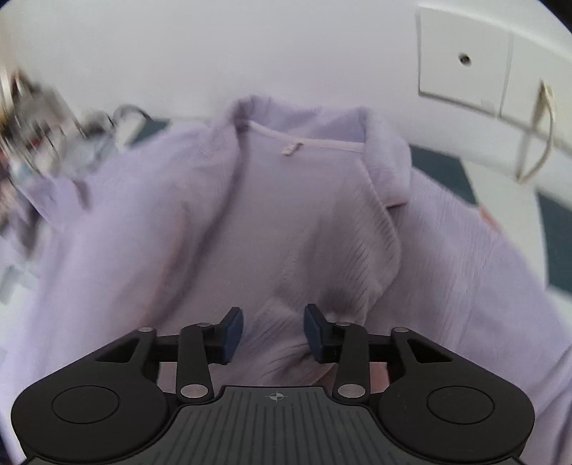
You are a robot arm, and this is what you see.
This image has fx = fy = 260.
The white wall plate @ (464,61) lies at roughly 0.16 meters from the camera.
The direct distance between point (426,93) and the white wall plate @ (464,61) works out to 0.06 meters.
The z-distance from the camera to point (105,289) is 0.23 meters.
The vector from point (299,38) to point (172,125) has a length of 0.28 meters.
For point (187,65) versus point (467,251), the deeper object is point (187,65).
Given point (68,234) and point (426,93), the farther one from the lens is point (68,234).
